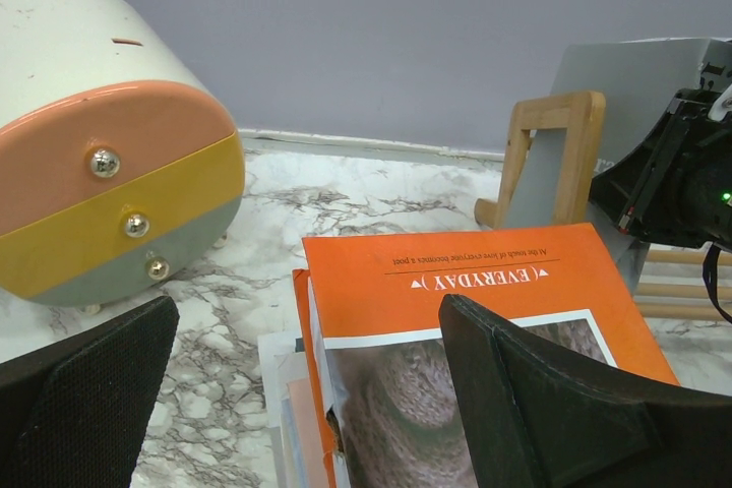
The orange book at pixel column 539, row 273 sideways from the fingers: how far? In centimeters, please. right by 11.9 centimeters
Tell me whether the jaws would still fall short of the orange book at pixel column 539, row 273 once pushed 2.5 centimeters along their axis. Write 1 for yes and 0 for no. 1
